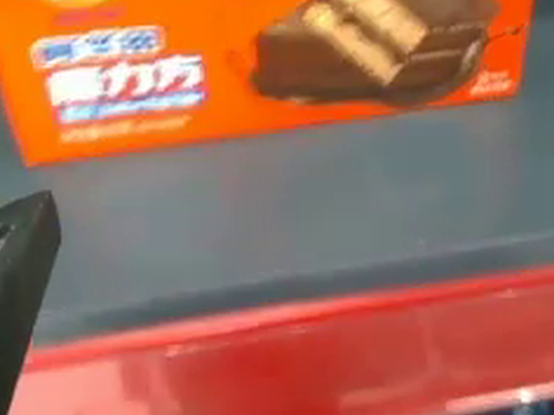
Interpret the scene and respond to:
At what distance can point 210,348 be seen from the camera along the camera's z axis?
0.655 ft

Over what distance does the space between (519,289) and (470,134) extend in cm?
6.9

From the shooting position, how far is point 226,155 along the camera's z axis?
0.26 meters

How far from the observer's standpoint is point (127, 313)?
8.07 inches

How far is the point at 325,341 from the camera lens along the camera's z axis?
20.3cm

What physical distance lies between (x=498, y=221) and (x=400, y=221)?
2.8 centimetres

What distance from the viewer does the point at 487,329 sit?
8.23 inches

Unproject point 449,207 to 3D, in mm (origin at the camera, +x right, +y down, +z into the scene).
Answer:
(51, 0, 227)

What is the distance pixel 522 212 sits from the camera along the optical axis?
22.3 cm

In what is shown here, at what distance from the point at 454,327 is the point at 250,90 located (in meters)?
0.10

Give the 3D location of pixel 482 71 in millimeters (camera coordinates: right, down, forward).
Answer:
(70, -46, 264)

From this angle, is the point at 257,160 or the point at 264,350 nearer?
the point at 264,350

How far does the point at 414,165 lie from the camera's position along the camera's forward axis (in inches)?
9.67

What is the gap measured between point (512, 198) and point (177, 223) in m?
0.10

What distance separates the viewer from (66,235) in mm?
230

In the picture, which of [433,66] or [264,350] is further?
[433,66]

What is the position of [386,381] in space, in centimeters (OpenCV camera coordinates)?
(3.1, 4.9, 21.0)

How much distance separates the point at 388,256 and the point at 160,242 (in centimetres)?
6.6

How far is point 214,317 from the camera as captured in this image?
8.13 inches

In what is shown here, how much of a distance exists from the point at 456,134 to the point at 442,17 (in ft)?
0.13

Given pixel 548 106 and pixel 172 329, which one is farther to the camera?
pixel 548 106
